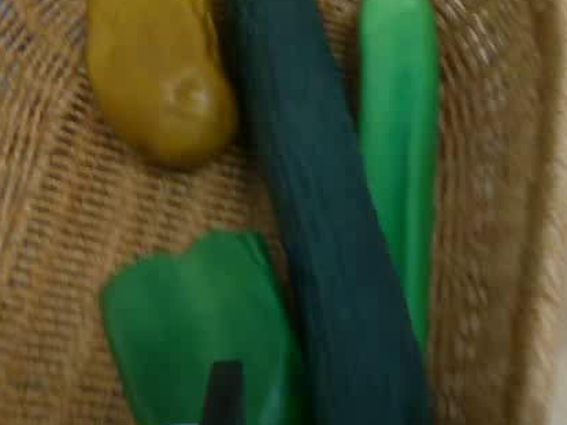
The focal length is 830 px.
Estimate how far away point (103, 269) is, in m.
0.35
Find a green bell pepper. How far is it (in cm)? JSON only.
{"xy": [202, 335], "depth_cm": 28.0}
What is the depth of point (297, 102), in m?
0.29
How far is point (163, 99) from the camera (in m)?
0.33
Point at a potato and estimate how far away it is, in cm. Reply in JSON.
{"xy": [156, 61], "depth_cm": 32.9}
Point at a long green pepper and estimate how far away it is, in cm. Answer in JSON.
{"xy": [400, 137], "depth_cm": 31.6}
